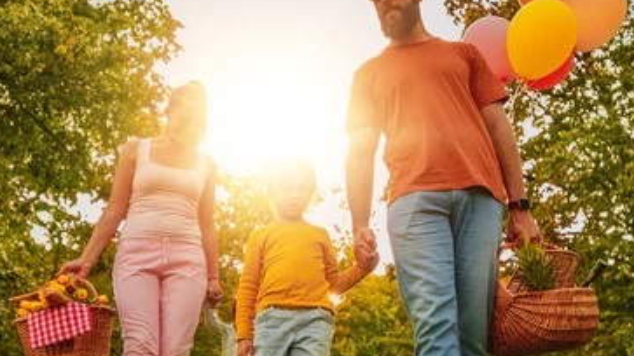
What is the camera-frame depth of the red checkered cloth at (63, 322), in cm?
498.4
